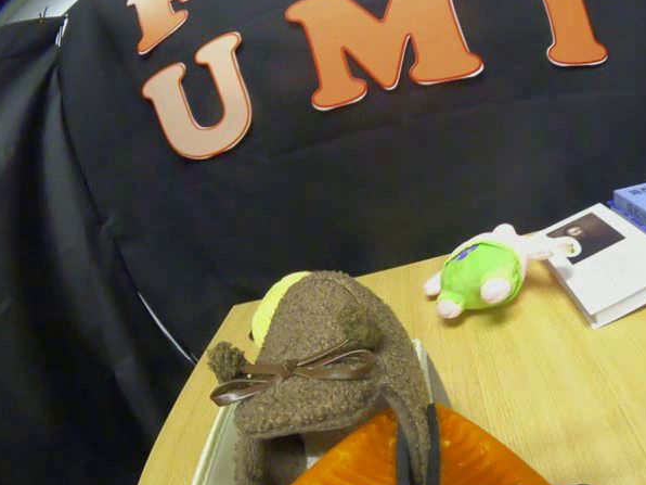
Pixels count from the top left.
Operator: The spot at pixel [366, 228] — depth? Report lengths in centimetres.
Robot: 79.0 centimetres
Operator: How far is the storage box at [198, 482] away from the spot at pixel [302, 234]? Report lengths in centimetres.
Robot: 68.1 centimetres
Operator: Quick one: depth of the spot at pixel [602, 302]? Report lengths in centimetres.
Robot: 34.8 centimetres
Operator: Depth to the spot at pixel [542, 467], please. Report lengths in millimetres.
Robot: 226 millimetres
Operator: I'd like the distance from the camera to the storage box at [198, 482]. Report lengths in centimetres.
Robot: 18.9 centimetres
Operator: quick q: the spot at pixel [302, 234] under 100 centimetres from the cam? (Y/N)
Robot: Y
